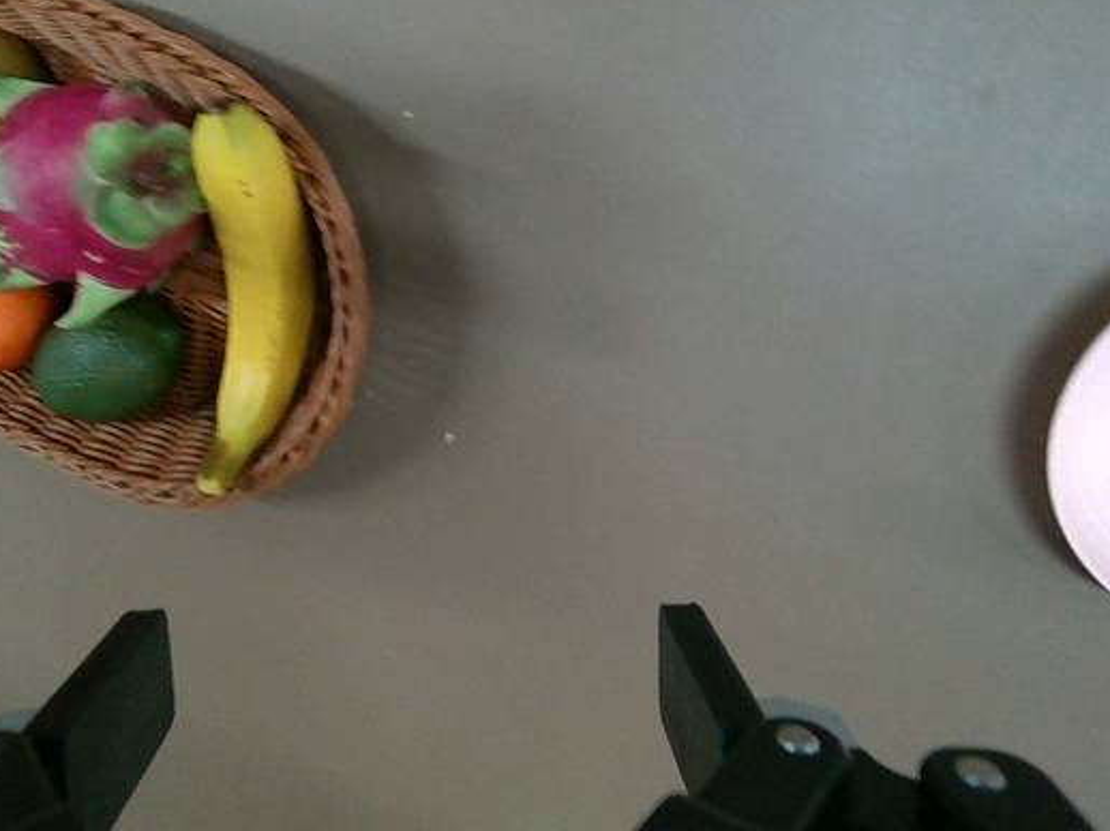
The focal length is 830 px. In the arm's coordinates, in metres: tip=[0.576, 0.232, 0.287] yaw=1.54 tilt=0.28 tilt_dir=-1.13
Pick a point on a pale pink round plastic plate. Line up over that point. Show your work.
Pale pink round plastic plate: at (1100, 425)
Going straight down, the gripper lands at: (578, 303)
Gap right in the image ≈ 0.242 m
Gap up in the image ≈ -0.045 m
Image right, in the arm's axes = (cos(yaw), sin(yaw)) = (cos(1.54), sin(1.54)) = (0.031, 1.000)
Image up, in the arm's axes = (-sin(yaw), cos(yaw)) = (-1.000, 0.031)
Move = gap right * image right + gap up * image up = 0.242 * (0.031, 1.000) + (-0.045) * (-1.000, 0.031) = (0.053, 0.241) m
New position = tip + move = (0.576, 0.232) + (0.053, 0.241) = (0.629, 0.473) m
Length of the move = sqrt(0.053^2 + 0.241^2) = 0.247 m
Lined up already (within 0.02 m)? 0.247 >= 0.02, so no
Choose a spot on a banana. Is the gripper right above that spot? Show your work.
Banana: at (247, 187)
Going straight down, the gripper lands at: (578, 303)
Gap right in the image ≈ -0.130 m
Gap up in the image ≈ 0.070 m
Image right, in the arm's axes = (cos(yaw), sin(yaw)) = (cos(1.54), sin(1.54)) = (0.031, 1.000)
Image up, in the arm's axes = (-sin(yaw), cos(yaw)) = (-1.000, 0.031)
Move = gap right * image right + gap up * image up = -0.130 * (0.031, 1.000) + 0.070 * (-1.000, 0.031) = (-0.074, -0.128) m
New position = tip + move = (0.576, 0.232) + (-0.074, -0.128) = (0.502, 0.104) m
Length of the move = sqrt((-0.074)^2 + (-0.128)^2) = 0.148 m
Lined up (within 0.02 m)? 0.148 >= 0.02, so no
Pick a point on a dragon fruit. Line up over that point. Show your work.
Dragon fruit: at (82, 198)
Going straight down, the gripper lands at: (578, 303)
Gap right in the image ≈ -0.198 m
Gap up in the image ≈ 0.067 m
Image right, in the arm's axes = (cos(yaw), sin(yaw)) = (cos(1.54), sin(1.54)) = (0.031, 1.000)
Image up, in the arm's axes = (-sin(yaw), cos(yaw)) = (-1.000, 0.031)
Move = gap right * image right + gap up * image up = -0.198 * (0.031, 1.000) + 0.067 * (-1.000, 0.031) = (-0.073, -0.196) m
New position = tip + move = (0.576, 0.232) + (-0.073, -0.196) = (0.503, 0.036) m
Length of the move = sqrt((-0.073)^2 + (-0.196)^2) = 0.209 m
Lined up already (within 0.02 m)? 0.209 >= 0.02, so no
